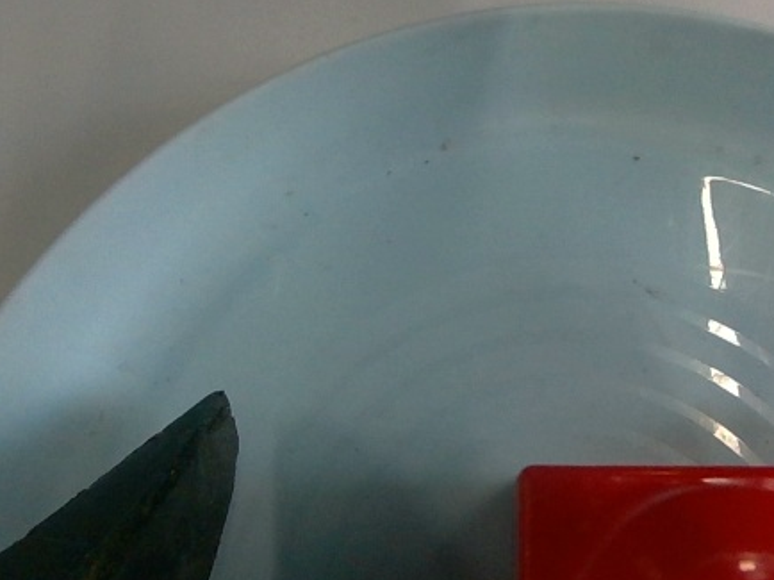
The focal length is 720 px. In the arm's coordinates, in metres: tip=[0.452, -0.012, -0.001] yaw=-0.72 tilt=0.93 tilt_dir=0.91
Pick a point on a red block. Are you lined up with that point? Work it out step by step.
Red block: pixel (705, 579)
Going straight down, the gripper lands at: (532, 426)
Error right in the image ≈ 0.014 m
Error up in the image ≈ -0.019 m
Image right, in the arm's axes = (cos(yaw), sin(yaw)) = (cos(-0.72), sin(-0.72)) = (0.752, -0.659)
Image up, in the arm's axes = (-sin(yaw), cos(yaw)) = (0.659, 0.752)
Move = error right · image right + error up · image up = 0.014 · (0.752, -0.659) + (-0.019) · (0.659, 0.752) = (-0.002, -0.024) m
Target = tip + move = (0.452, -0.012) + (-0.002, -0.024) = (0.450, -0.036) m
Length of the move = √((-0.002)² + (-0.024)²) = 0.024 m
Lined up (within 0.02 m)? 0.024 ≥ 0.02, so no
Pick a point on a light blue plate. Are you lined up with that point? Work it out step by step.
Light blue plate: pixel (419, 265)
Going straight down, the gripper lands at: (532, 426)
Error right in the image ≈ -0.017 m
Error up in the image ≈ 0.026 m
Image right, in the arm's axes = (cos(yaw), sin(yaw)) = (cos(-0.72), sin(-0.72)) = (0.752, -0.659)
Image up, in the arm's axes = (-sin(yaw), cos(yaw)) = (0.659, 0.752)
Move = error right · image right + error up · image up = -0.017 · (0.752, -0.659) + 0.026 · (0.659, 0.752) = (0.004, 0.031) m
Target = tip + move = (0.452, -0.012) + (0.004, 0.031) = (0.456, 0.019) m
Length of the move = √(0.004² + 0.031²) = 0.031 m
Lined up (within 0.02 m)? 0.031 ≥ 0.02, so no
